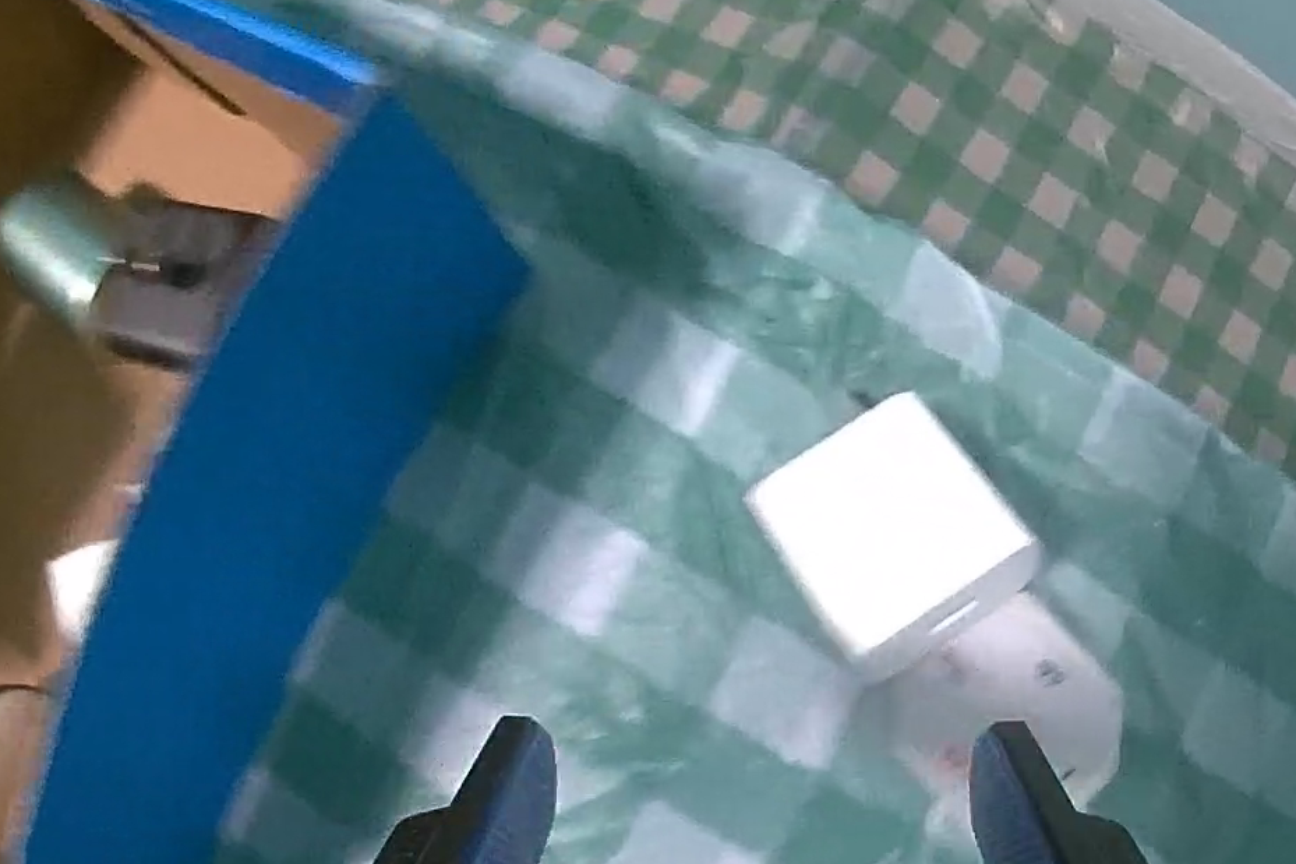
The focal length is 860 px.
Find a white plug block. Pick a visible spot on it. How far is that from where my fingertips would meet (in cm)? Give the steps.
Where the fingertips would meet: at (768, 759), depth ≈ 12.9 cm
White plug block: at (893, 535), depth ≈ 19.0 cm
Forward = object depth − fingertip depth = 19.0 − 12.9 = 6.1 cm
Right of the fingertips ≈ 2.8 cm
Down from the fingertips ≈ -3.4 cm
Straight-line distance = √(forward² + right² + down²) = √(6.1² + 2.8² + (-3.4)²) = 7.5 cm
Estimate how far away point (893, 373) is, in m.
0.229
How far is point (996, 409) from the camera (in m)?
0.228
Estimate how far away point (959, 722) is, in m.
0.207
